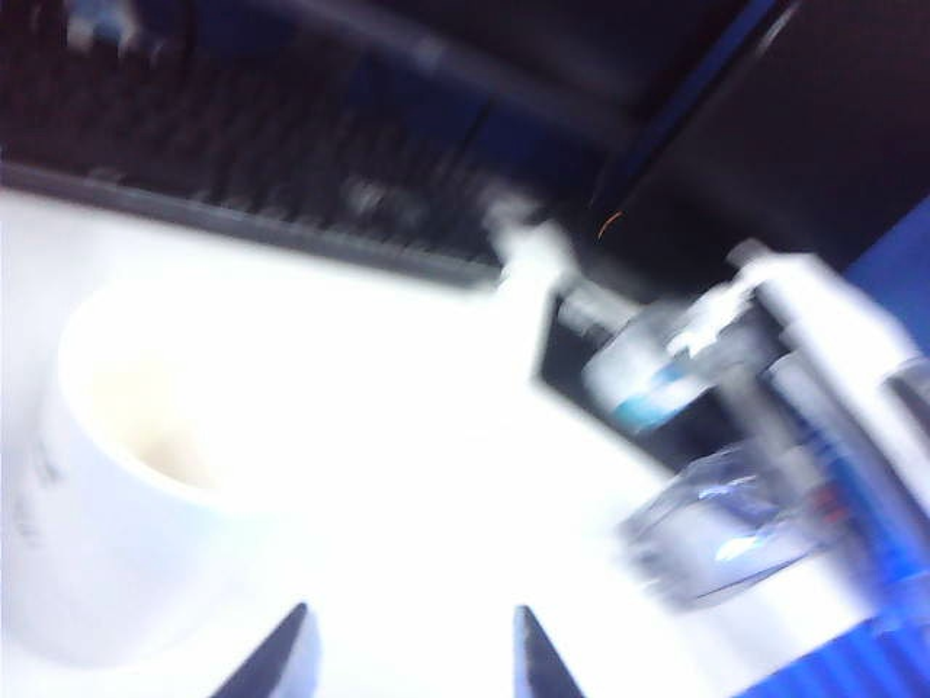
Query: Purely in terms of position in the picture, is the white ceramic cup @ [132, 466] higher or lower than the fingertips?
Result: Higher
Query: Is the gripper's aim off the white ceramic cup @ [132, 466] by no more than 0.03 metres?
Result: No
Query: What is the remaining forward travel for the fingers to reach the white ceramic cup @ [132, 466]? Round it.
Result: Approx. 0.06 metres
